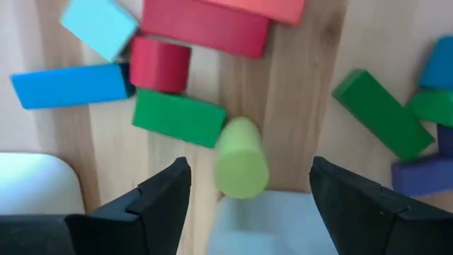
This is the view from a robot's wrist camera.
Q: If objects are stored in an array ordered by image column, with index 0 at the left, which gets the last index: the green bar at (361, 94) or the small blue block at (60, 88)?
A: the green bar
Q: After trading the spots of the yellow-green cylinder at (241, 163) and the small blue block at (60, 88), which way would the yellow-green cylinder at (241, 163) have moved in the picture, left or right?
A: left
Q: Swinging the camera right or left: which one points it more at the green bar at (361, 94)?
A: right
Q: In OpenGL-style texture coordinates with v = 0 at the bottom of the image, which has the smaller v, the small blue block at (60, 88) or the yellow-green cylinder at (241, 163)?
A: the yellow-green cylinder
